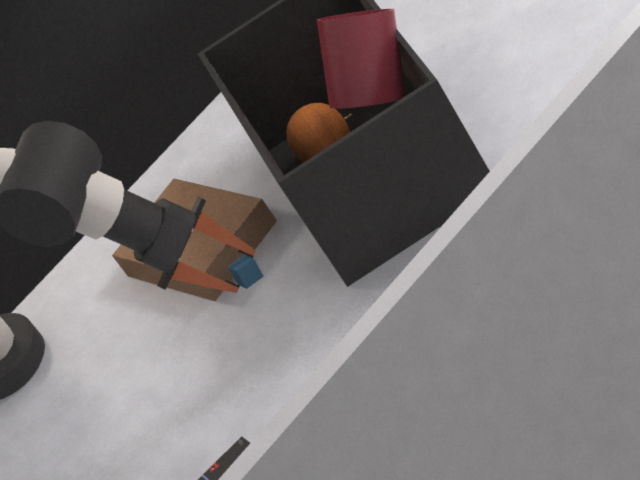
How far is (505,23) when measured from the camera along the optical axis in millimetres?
2549

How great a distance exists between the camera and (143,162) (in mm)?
2859

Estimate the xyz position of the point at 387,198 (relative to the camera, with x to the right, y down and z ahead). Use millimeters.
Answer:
(73, -45, 2310)

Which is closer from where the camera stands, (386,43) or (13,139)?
(386,43)

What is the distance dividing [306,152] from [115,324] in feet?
0.987

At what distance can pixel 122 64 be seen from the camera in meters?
2.794

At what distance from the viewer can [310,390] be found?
172.1 centimetres

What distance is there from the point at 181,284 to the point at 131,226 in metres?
0.277

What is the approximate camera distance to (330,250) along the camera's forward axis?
2321mm

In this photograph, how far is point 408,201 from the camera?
2321 millimetres

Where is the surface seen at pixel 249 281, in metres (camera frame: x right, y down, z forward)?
(-0.075, 0.044, 2.287)

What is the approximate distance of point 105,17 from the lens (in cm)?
275.7

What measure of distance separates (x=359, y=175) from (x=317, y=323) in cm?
17.6

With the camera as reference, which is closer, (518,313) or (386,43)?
(518,313)

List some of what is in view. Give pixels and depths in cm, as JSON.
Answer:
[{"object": "block", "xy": [245, 271], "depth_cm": 228.2}]

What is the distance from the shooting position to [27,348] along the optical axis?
248.8 centimetres

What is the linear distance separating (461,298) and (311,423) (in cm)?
17.5

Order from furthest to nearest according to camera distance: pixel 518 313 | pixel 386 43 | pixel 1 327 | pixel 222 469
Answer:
pixel 1 327, pixel 386 43, pixel 222 469, pixel 518 313
